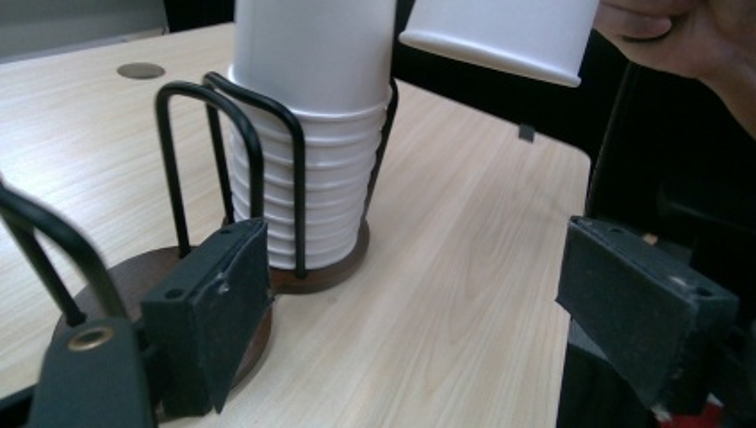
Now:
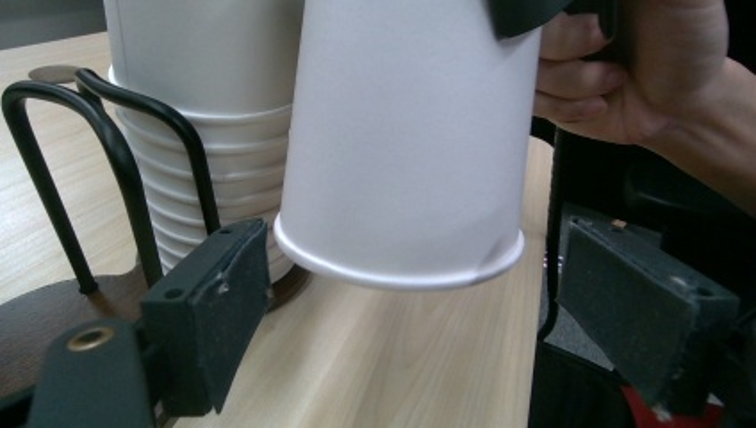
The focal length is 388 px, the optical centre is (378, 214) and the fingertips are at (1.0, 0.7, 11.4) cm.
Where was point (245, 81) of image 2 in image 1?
[346, 86]
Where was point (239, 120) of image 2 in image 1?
[338, 118]
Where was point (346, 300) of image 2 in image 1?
[400, 280]
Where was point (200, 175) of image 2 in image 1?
[298, 165]
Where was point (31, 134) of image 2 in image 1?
[168, 123]
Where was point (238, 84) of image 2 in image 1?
[340, 88]
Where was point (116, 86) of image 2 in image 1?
[239, 86]
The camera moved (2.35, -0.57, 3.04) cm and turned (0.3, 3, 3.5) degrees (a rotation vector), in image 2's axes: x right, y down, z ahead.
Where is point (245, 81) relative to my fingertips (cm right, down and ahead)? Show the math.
Match in image 1: (346, 86)
Lens distortion: small
Corrected for the turn = (346, 86) rotated by (-0.3, -3, -3.5) degrees = (318, 90)
Disparity in x = 318 - 245 = 73 px
Pixels from centre = 318 - 378 = -60 px
Depth = (focal length · move right - pixels from centre · move ahead) / disparity = (388 · 2.35 - (-60) · 3.04) / 73 = (911.8 - (-182.4)) / 73 = 1094.2 / 73 = 15.0 cm
Right of the camera = (x - centre x) · depth / focal length = (245 - 378) · 15.0 / 388 = -5.1 cm
Down from the camera = (y - centre y) · depth / focal length = (81 - 214) · 15.0 / 388 = -5.1 cm
From the fingertips = (right, down, depth) - fingertips = (-5.1, -5.1, 15.0) - (1.0, 0.7, 11.4) = (-6.1, -5.8, 3.6) cm
If I closed now, would that point be between the fingertips? no
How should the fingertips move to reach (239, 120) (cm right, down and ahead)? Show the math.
Match in image 1: (338, 118)
Lens distortion: small
Corrected for the turn = (338, 118) rotated by (-0.3, -3, -3.5) degrees = (312, 123)
Disparity in x = 312 - 239 = 73 px
Pixels from centre = 312 - 378 = -66 px
Depth = (focal length · move right - pixels from centre · move ahead) / disparity = (388 · 2.35 - (-66) · 3.04) / 73 = (911.8 - (-200.64)) / 73 = 1112.44 / 73 = 15.2 cm
Right of the camera = (x - centre x) · depth / focal length = (239 - 378) · 15.2 / 388 = -5.4 cm
Down from the camera = (y - centre y) · depth / focal length = (120 - 214) · 15.2 / 388 = -3.7 cm
From the fingertips = (right, down, depth) - fingertips = (-5.4, -3.7, 15.2) - (1.0, 0.7, 11.4) = (-6.4, -4.4, 3.8) cm
If I closed now, would that point be between the fingertips? no
